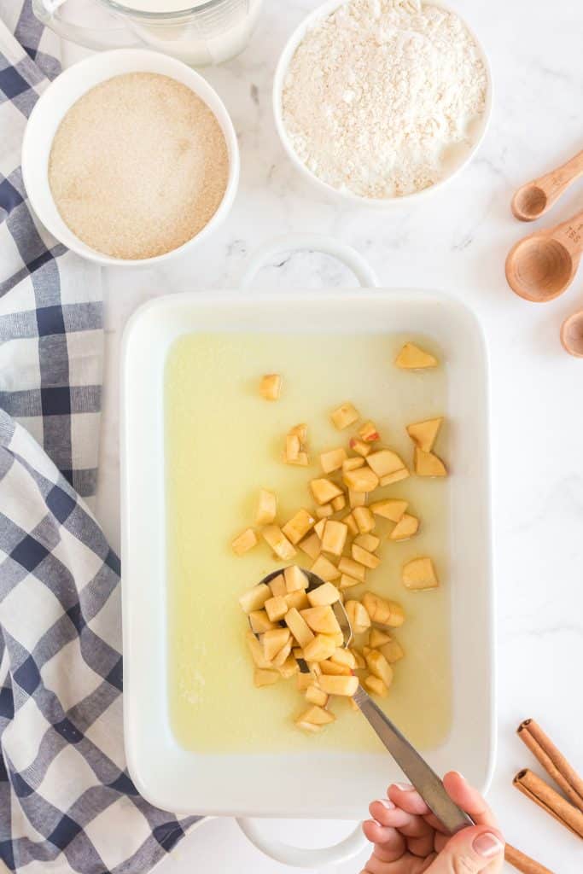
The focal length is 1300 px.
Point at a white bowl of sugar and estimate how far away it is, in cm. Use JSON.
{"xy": [131, 157], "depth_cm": 87.1}
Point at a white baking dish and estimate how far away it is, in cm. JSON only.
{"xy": [148, 557], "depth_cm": 86.5}
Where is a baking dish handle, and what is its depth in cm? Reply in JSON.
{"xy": [311, 246], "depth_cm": 84.2}
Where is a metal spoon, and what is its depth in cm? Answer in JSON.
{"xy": [394, 737], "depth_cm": 75.5}
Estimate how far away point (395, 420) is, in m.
0.88
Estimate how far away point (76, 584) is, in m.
0.87
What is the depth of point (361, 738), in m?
0.86
